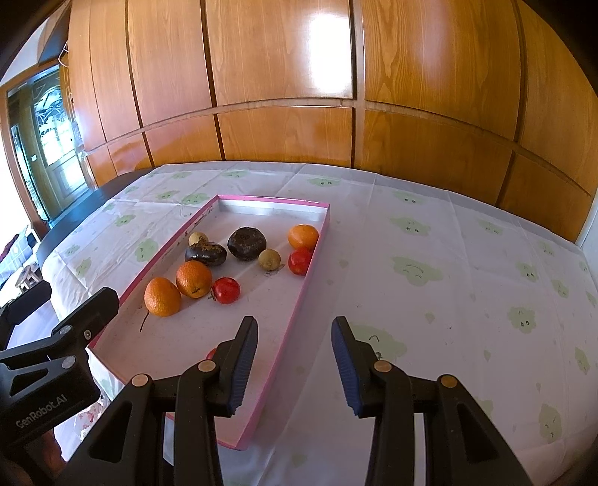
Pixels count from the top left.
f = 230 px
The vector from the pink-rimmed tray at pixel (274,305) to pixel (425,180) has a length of 462 millimetres.
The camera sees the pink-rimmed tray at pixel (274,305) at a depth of 229 millimetres.
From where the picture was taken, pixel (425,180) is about 453 millimetres away.
